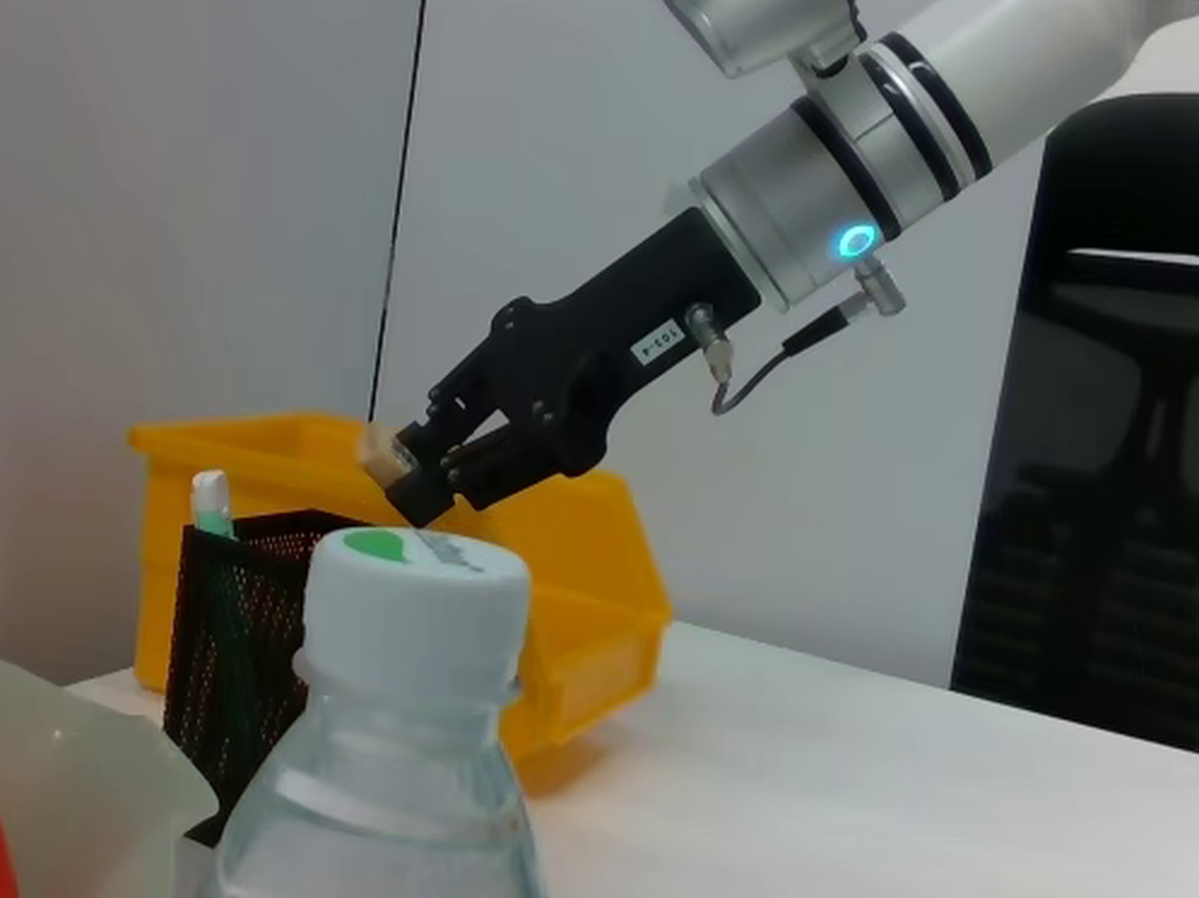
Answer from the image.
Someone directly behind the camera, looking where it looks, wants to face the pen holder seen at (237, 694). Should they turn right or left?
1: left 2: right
1

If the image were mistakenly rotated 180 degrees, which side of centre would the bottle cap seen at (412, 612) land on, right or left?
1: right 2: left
1

